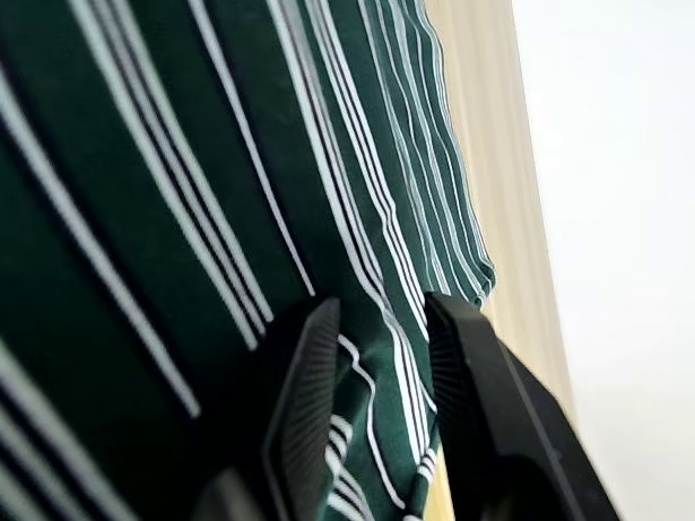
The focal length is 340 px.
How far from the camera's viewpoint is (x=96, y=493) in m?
0.061

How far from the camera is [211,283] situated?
0.267ft

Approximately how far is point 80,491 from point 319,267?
0.237ft

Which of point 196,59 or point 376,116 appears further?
point 376,116

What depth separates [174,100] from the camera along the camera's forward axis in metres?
0.078

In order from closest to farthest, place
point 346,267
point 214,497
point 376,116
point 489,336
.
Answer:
point 214,497
point 489,336
point 346,267
point 376,116

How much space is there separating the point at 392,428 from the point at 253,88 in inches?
4.45

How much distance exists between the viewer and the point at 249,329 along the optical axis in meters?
0.087

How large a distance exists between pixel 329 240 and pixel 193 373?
55 millimetres

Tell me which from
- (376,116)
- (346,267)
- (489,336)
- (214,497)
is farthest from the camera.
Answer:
(376,116)

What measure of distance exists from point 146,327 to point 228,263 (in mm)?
23

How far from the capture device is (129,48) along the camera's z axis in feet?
0.233

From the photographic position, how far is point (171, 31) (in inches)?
3.05

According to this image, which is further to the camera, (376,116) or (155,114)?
(376,116)

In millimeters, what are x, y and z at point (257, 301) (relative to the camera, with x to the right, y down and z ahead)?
(-24, 11, 91)

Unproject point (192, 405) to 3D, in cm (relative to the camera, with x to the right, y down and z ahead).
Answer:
(-3.4, 3.2, 7.4)

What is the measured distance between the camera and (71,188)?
0.203 ft

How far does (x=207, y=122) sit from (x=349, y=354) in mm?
76

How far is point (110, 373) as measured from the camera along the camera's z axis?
2.52 inches

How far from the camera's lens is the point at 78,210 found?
0.204 ft

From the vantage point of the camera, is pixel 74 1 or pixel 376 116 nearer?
pixel 74 1

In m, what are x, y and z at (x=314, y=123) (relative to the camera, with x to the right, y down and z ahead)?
(-0.010, -0.043, 0.111)

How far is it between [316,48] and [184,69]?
0.056m
